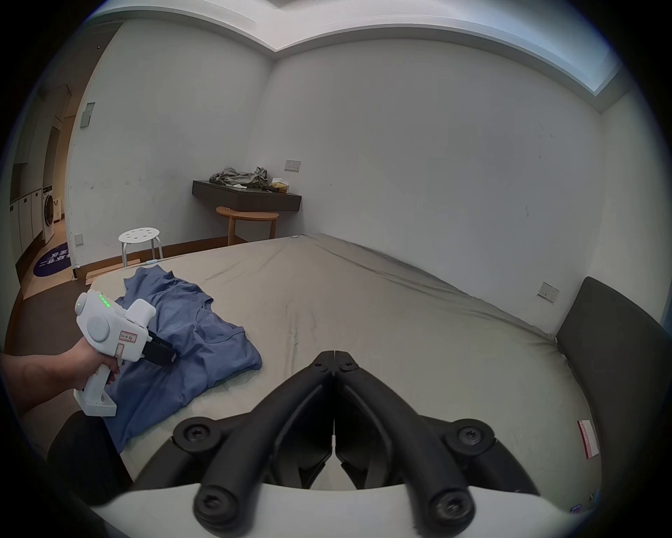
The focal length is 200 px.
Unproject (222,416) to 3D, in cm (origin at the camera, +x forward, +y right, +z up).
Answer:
(24.4, -19.8, -25.5)

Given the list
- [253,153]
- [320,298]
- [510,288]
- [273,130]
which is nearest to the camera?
[320,298]

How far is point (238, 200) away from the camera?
1125 mm

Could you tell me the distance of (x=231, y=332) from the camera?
1.306 feet

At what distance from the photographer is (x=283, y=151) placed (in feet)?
5.203

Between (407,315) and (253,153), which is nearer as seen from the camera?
(407,315)

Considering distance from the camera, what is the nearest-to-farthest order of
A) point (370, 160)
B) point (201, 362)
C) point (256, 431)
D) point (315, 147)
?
1. point (256, 431)
2. point (201, 362)
3. point (370, 160)
4. point (315, 147)

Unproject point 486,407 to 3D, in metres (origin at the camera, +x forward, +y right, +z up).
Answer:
(0.342, 0.403, -0.369)

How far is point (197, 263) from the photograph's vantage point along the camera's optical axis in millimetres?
673

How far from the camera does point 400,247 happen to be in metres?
1.284

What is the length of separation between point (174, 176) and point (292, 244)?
1.432 meters

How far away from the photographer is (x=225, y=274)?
0.663 m

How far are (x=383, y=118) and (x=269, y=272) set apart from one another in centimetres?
127.6

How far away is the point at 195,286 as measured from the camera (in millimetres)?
512

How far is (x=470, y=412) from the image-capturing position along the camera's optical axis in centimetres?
33.1

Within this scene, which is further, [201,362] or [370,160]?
[370,160]

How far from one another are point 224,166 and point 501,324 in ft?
8.635

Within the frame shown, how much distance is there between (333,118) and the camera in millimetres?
1286

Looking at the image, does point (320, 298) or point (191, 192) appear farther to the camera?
point (191, 192)

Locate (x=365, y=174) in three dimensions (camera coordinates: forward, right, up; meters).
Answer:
(1.287, 0.204, 0.669)

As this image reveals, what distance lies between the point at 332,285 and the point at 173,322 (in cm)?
57.6

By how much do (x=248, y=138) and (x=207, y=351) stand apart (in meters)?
2.253

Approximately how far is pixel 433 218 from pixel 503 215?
46.6 cm
